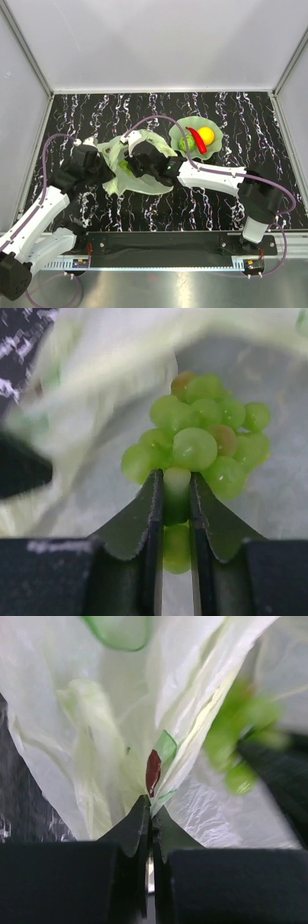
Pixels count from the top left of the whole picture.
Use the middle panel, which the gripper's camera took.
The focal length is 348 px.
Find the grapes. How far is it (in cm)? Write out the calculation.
Location: (200, 441)
Edges: (172, 449), (217, 449)
Size in pixels = 217 - 172 = 45 px
True size ≈ 1.9 cm
Depth = focal length · true size / size in pixels = 348 · 1.9 / 45 = 14.7 cm
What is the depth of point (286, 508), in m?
0.264
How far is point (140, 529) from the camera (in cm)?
8.5
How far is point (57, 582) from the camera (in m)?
0.032
